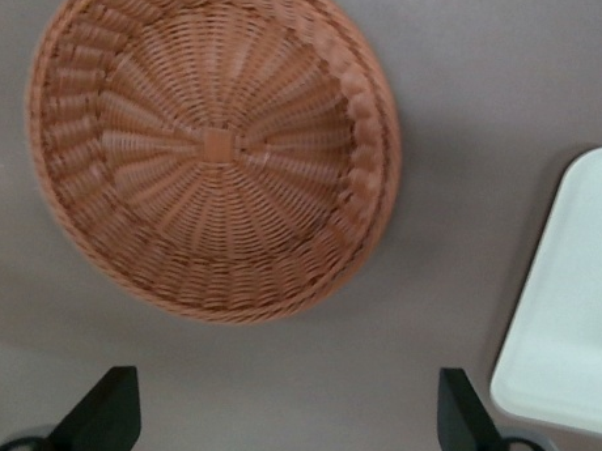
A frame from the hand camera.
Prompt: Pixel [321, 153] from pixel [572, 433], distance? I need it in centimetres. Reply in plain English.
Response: Roughly 37.0cm.

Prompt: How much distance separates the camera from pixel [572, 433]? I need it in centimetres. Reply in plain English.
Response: The depth is 48.6cm.

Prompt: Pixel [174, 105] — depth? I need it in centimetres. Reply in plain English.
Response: I'd estimate 42.5cm.

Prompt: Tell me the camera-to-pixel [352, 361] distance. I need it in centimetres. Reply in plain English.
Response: Roughly 49.8cm from the viewpoint.

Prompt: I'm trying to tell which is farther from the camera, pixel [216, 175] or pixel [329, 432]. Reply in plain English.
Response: Pixel [329, 432] is further.

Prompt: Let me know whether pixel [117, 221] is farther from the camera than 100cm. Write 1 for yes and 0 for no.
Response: 0

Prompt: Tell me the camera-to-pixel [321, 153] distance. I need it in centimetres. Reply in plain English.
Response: 41.5cm.

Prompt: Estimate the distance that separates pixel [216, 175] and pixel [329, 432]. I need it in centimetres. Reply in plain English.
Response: Roughly 29.4cm.

